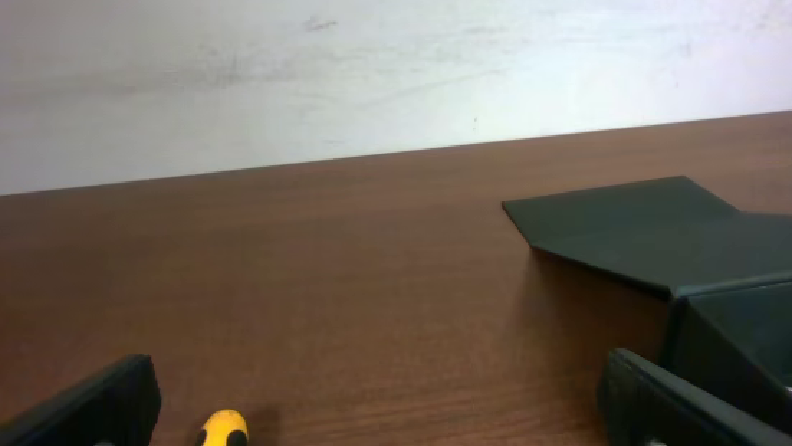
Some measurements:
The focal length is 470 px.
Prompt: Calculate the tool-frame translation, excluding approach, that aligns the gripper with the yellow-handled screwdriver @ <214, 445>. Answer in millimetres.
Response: Left by 85 millimetres, down by 140 millimetres

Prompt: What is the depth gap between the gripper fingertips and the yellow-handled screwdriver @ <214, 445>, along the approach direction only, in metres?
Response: 0.090 metres

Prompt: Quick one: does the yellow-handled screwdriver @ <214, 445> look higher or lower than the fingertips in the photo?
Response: Lower

